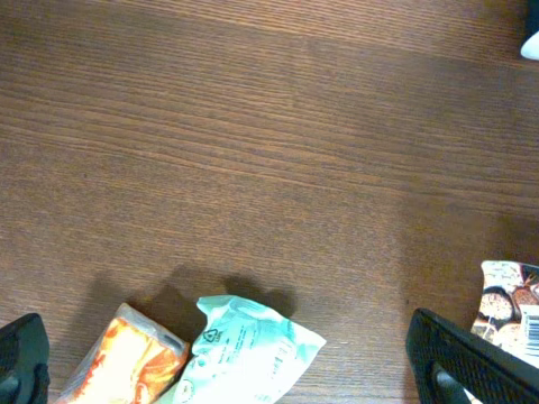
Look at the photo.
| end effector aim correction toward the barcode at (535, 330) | right 7.8 in and down 4.1 in |
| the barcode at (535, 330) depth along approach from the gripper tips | 4.0 in |
